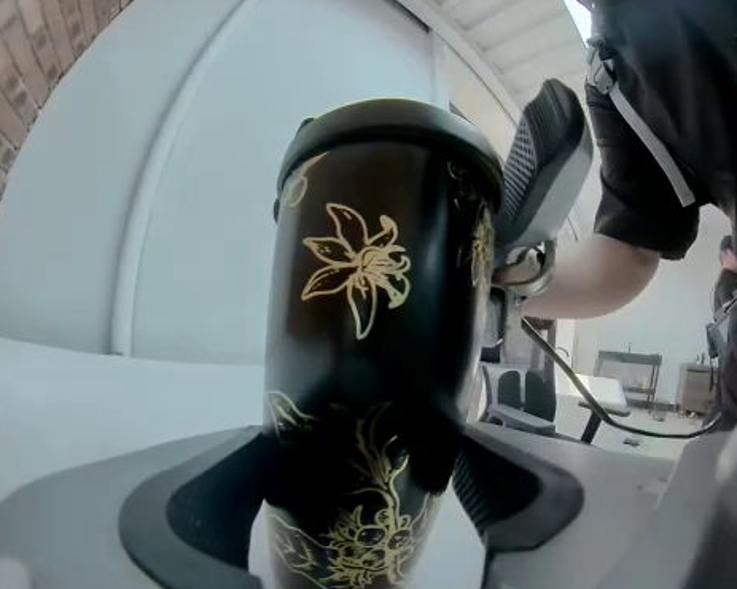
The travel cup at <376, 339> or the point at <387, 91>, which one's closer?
The travel cup at <376, 339>
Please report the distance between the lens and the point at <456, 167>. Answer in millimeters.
77 mm
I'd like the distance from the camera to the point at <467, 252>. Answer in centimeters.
7.9 cm
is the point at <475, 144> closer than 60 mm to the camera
No
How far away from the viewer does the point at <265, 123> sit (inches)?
21.4 in
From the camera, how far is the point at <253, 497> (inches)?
3.0 in
